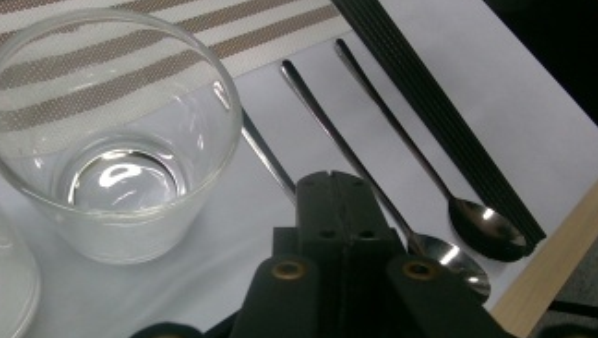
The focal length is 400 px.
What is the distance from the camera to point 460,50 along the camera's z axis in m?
0.338

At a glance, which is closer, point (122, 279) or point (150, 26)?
point (150, 26)

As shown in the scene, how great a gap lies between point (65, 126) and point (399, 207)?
188 millimetres

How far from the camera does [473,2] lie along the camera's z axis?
1.240ft

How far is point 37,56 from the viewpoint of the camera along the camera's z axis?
12.5 centimetres

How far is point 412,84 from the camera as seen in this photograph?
0.975ft

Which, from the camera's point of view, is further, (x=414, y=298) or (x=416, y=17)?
(x=416, y=17)

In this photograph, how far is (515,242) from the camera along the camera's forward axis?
0.788 ft

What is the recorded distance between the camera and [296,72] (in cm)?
25.9

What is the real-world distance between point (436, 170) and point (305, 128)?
97 mm

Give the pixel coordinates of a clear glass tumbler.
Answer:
(109,130)

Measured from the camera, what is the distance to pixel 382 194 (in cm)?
24.7

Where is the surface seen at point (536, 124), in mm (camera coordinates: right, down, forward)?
(196, -36, 335)

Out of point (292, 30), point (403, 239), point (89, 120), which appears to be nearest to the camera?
point (89, 120)

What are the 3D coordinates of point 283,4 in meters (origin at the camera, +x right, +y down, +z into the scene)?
(-0.011, -0.116, 0.285)

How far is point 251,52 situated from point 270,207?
10.4 centimetres

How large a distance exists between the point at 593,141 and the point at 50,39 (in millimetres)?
407

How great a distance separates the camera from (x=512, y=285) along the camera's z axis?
0.911 feet
